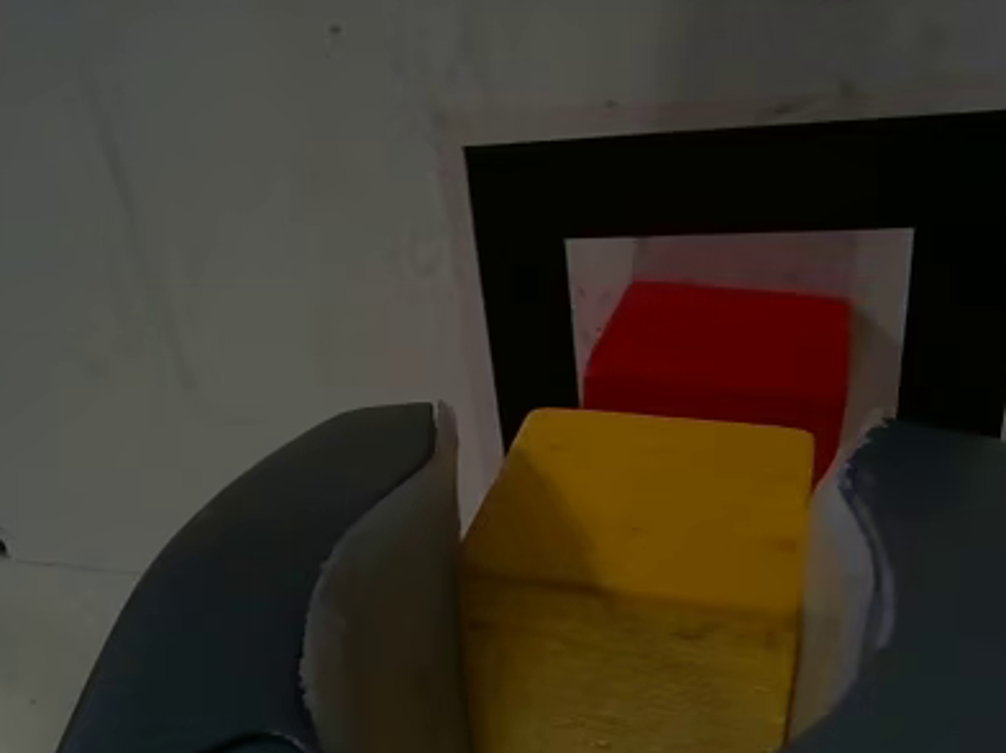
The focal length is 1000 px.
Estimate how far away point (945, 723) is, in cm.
6.5
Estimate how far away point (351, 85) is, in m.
0.188
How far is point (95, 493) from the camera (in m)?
0.271
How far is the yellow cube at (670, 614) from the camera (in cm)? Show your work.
True size ~ 3.5 cm
Endpoints: (463, 597), (797, 625)
Size in the image = sqrt((797 - 463)**2 + (625 - 597)**2) = 335 px
Depth = focal length * true size / size in the image = 1000 * 3.5 / 335 = 10.4 cm
